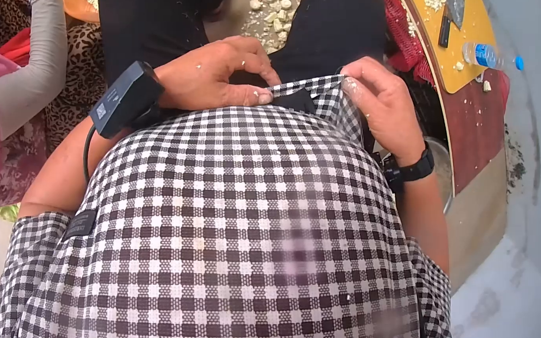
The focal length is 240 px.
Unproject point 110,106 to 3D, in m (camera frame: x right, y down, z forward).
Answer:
(-0.126, -0.051, 0.157)

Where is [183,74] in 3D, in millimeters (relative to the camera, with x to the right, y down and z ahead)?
(-79, -89, 203)

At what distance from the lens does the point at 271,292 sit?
120mm

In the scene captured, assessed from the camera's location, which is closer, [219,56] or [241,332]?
[241,332]

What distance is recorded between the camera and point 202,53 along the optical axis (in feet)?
0.69

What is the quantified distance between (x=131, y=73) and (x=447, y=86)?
76.2cm

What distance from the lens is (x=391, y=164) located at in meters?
0.27

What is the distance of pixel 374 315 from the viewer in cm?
12.3

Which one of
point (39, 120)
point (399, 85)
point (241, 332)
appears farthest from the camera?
point (39, 120)

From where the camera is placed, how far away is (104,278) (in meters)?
0.10

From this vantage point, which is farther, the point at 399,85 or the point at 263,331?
the point at 399,85

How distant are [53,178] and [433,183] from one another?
138.7 cm

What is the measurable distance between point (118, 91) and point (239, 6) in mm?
682

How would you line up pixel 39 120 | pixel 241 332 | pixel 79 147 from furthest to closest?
1. pixel 39 120
2. pixel 79 147
3. pixel 241 332

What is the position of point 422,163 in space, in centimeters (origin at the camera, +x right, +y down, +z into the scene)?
(17.7, -0.6, 23.9)

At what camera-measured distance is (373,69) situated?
0.24 metres

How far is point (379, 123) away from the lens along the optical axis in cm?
24.2

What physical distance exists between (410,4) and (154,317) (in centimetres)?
75.4

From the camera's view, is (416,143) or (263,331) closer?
(263,331)

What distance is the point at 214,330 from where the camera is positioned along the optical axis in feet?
0.32

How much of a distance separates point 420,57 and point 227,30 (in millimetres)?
598

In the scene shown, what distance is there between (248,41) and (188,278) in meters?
0.25

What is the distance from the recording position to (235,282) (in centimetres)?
11.9
